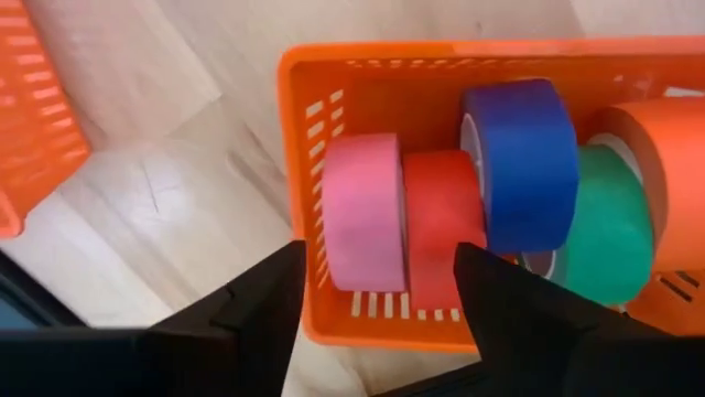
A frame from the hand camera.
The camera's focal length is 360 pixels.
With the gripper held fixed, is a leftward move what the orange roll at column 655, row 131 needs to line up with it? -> Yes
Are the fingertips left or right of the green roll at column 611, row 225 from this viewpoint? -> Left
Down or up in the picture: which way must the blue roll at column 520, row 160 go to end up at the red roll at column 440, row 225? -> Down
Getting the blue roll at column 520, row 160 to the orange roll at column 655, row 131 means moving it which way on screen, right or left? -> Right
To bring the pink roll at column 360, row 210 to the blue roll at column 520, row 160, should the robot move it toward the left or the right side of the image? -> Right
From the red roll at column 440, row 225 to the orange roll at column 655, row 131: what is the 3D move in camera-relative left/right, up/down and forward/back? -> Right: 2.3 in, up: 1.1 in, back: 0.4 in
